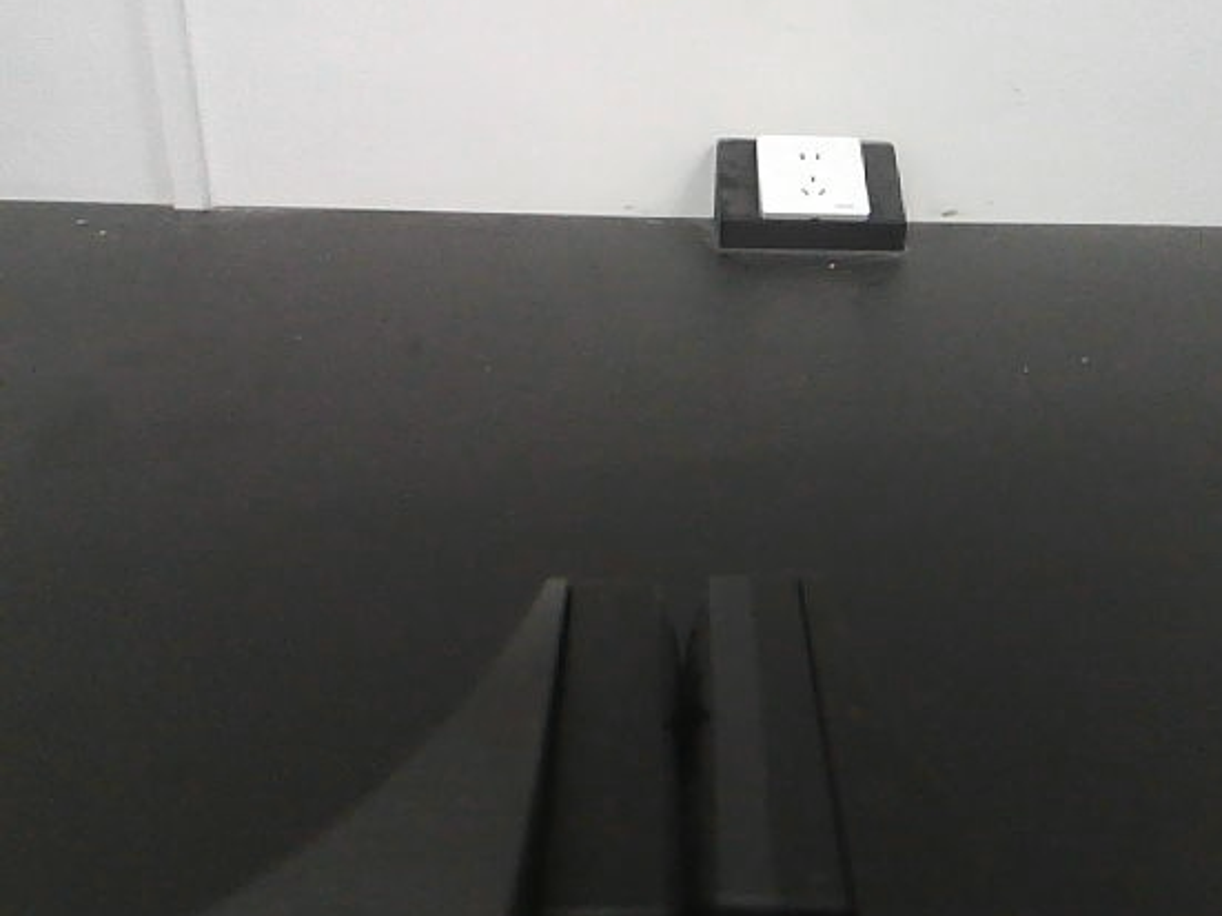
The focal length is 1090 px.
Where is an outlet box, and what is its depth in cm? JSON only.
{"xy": [810, 176], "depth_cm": 85.8}
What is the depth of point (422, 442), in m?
0.54
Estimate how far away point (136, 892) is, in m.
0.30
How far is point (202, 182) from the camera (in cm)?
88.8
